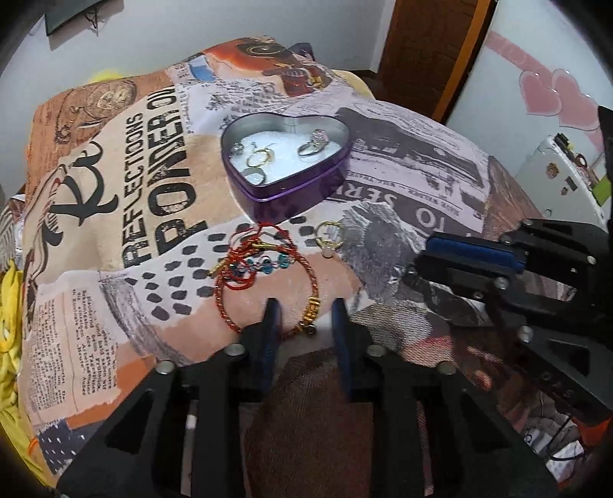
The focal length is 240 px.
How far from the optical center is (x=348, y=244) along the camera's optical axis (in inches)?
5.80

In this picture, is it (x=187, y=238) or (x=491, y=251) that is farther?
(x=187, y=238)

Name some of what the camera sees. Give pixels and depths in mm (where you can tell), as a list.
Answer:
- gold ring [330, 234]
- red cord bracelet [268, 276]
- purple heart-shaped tin [286, 180]: 134 mm
- printed cloth [115, 199]: 158 mm

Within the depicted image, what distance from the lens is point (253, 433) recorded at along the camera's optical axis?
0.07 meters

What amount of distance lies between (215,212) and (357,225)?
100 mm

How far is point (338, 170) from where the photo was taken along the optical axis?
0.524ft

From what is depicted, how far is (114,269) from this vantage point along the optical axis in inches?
4.86

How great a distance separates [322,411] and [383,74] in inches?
92.04

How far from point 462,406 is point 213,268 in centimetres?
14.0

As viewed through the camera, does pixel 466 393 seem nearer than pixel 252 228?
Yes

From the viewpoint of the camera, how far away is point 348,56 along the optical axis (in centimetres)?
148.2

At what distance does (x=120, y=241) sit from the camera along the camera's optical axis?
0.448 ft

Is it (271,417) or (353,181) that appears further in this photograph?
(353,181)

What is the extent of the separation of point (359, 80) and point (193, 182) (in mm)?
480

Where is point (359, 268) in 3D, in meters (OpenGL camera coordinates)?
(0.032, -0.013, -0.140)

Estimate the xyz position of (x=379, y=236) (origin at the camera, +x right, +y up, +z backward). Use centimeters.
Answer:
(4.8, 0.7, -15.0)

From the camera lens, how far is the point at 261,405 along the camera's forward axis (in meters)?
0.09

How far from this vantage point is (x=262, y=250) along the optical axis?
145mm
